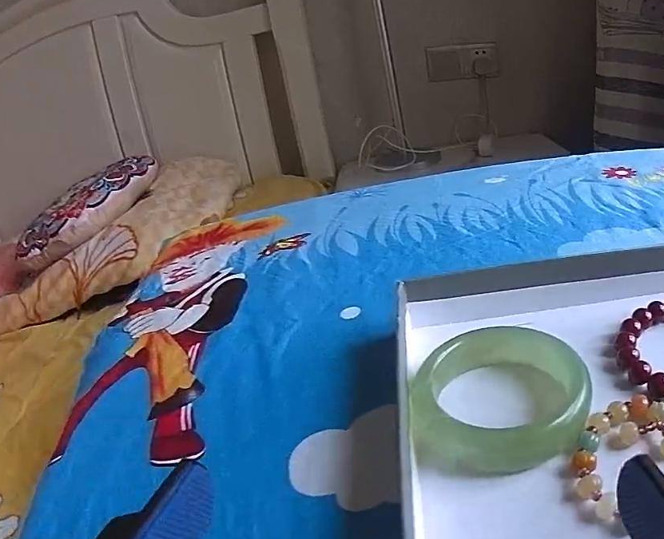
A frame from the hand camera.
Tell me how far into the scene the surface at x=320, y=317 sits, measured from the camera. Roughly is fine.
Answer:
31 centimeters
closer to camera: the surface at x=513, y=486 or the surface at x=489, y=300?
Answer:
the surface at x=513, y=486
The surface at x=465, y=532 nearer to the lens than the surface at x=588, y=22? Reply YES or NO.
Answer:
YES
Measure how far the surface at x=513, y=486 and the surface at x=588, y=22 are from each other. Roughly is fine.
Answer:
123 centimeters
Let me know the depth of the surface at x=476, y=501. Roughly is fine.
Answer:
16 centimeters
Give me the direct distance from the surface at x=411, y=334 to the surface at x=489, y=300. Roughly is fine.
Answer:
5 centimeters
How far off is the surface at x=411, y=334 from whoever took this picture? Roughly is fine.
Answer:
26 centimeters
